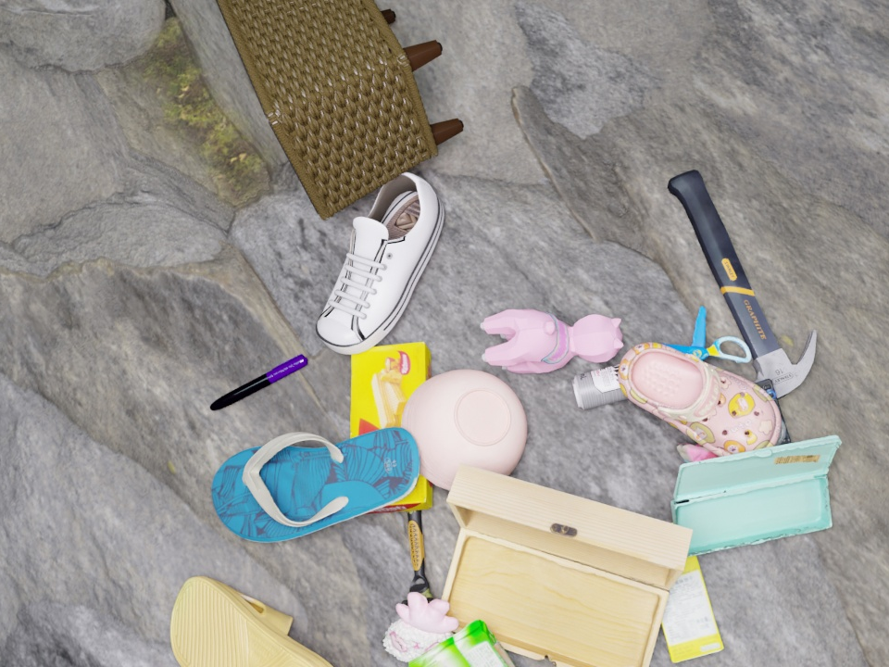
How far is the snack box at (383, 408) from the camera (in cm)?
102.5
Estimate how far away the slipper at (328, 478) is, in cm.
97.3
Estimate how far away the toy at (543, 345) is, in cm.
101.7
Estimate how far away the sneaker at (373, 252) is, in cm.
104.3
